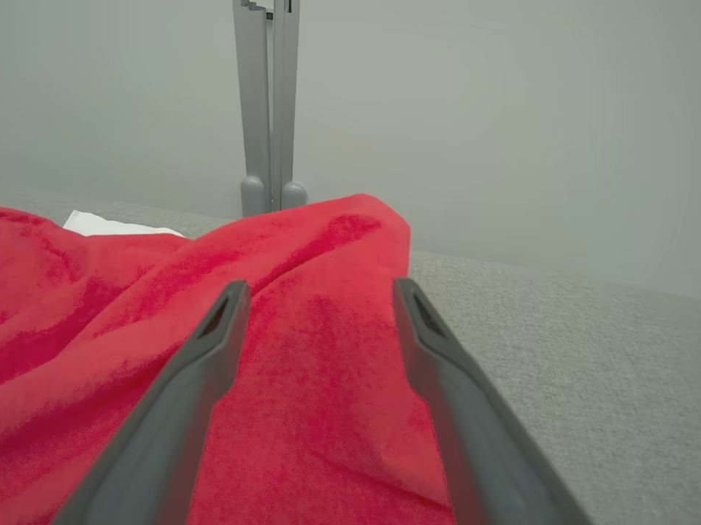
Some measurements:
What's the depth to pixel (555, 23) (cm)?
around 40.1 cm
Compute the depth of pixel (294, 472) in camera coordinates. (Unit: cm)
around 15.8 cm
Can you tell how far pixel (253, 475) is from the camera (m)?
around 0.154 m
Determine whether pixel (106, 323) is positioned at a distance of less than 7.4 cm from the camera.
no
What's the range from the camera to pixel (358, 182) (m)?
around 0.552 m
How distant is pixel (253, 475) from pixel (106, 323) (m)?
around 0.103 m
